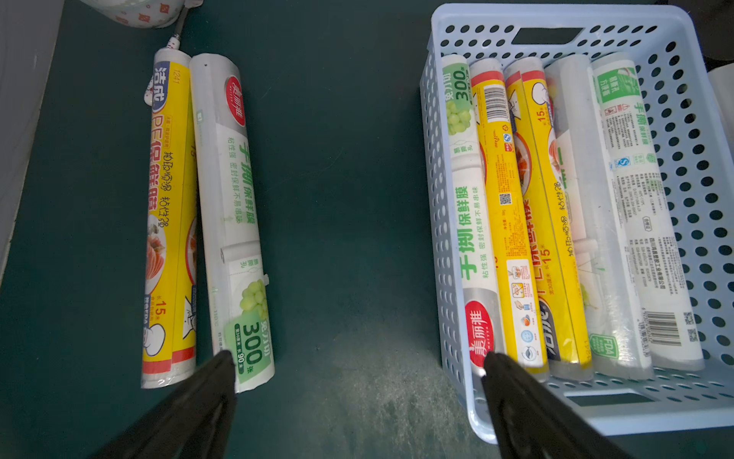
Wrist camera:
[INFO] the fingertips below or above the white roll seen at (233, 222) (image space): below
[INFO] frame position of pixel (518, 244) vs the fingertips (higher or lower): higher
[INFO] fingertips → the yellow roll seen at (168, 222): 237 millimetres
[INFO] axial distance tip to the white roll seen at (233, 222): 145 millimetres
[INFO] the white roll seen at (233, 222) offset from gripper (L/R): 117 millimetres left
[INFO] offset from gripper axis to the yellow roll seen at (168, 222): 181 millimetres left; 21 millimetres down
